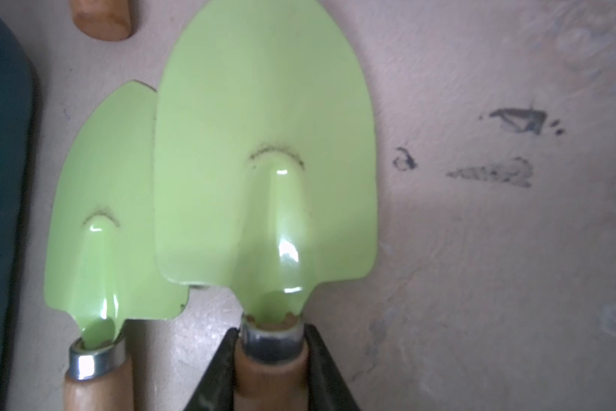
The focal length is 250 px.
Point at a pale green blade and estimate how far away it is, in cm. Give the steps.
Position in the image: (106, 284)
Edges: (88, 119), (121, 326)
Span in pixels = sqrt((121 - 88)^2 + (326 - 119)^2) = 210 px
Actual span ≈ 8.8 cm
Distance = focal length * actual span / span in pixels = 250 * 8.8 / 210 = 10.5 cm
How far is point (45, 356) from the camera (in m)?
0.124
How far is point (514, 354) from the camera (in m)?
0.084
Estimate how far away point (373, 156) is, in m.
0.089
